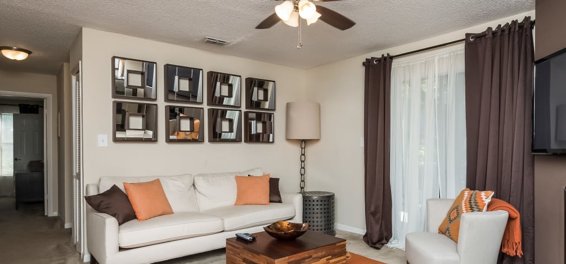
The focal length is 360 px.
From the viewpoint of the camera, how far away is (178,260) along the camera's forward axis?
3598mm

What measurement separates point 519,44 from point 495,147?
2.83ft

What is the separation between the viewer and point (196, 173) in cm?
446

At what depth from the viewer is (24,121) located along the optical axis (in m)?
8.36

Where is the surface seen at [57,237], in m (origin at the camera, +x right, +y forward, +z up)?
(-2.80, 4.71, -1.34)

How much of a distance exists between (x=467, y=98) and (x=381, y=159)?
3.95 ft

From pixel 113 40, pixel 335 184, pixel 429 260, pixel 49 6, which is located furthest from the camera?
pixel 335 184

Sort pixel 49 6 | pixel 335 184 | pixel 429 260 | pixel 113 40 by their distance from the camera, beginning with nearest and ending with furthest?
pixel 429 260
pixel 49 6
pixel 113 40
pixel 335 184

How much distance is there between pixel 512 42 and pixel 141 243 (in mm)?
3523

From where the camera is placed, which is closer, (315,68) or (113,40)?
(113,40)

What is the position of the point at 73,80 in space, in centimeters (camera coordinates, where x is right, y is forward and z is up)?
(-238, 441, 58)

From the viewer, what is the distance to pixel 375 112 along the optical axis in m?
4.21

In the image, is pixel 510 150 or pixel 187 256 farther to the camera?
pixel 187 256

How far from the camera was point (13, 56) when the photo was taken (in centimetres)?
463

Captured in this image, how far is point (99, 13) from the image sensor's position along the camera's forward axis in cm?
341

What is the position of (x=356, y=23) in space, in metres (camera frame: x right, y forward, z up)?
(0.72, 3.47, 1.02)

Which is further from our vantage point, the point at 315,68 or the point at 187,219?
the point at 315,68

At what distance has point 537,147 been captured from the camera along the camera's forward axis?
2.54m

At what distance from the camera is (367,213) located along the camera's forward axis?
13.7ft

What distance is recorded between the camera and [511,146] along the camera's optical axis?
2836 millimetres

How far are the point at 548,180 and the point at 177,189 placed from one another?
3.39m

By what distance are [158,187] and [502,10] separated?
139 inches

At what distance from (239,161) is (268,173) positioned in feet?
1.35
